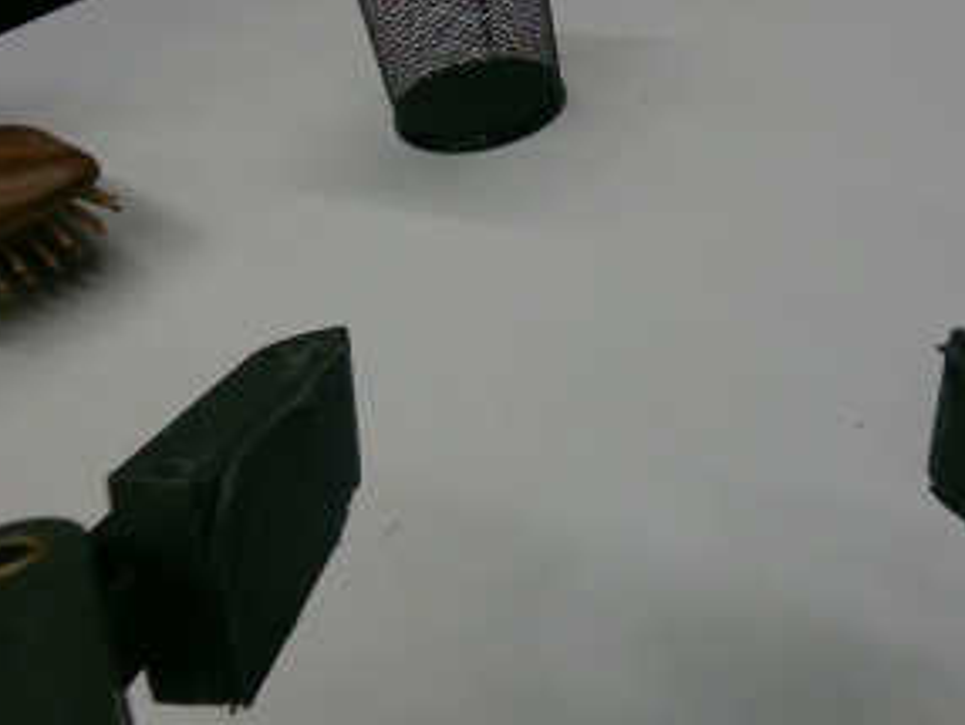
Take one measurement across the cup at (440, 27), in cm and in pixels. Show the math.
Real size ≈ 7.5 cm
Opposite edges: (372, 39), (549, 10)
Size in the image = √((549 − 372)² + (39 − 10)²) = 179 px
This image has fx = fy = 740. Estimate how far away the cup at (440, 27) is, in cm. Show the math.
Depth = focal length × real size / size in the image = 740 × 7.5 / 179 = 31.0 cm
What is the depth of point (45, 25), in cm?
54.4
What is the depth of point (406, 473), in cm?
19.8
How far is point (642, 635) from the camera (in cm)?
15.8
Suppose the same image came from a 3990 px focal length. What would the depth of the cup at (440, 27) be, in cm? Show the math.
Depth = focal length × real size / size in the image = 3990 × 7.5 / 179 = 167.2 cm
